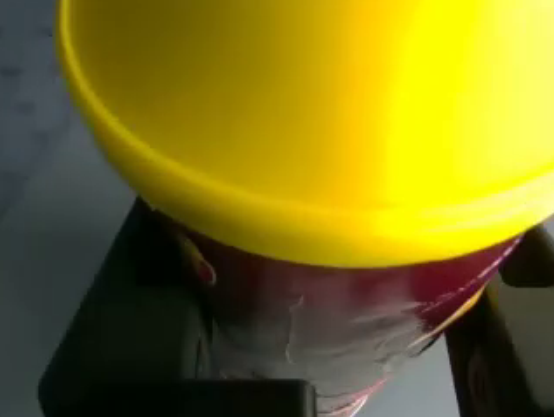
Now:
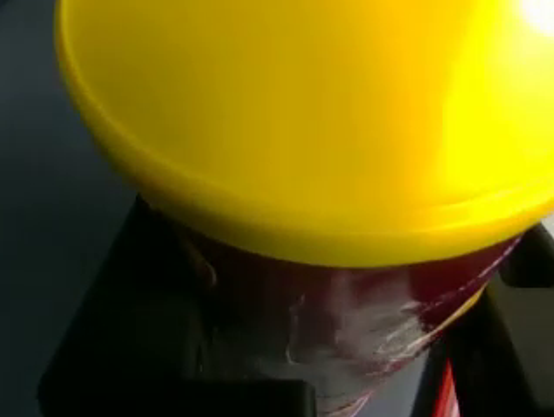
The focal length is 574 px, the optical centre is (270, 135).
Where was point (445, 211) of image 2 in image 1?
on the gripper
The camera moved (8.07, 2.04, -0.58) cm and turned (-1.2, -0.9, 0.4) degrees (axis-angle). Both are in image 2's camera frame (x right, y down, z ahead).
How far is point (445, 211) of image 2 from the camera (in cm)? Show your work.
Same point in image 1: it moves with the camera, so can't triangulate
Estimated depth ≈ 5.1 cm
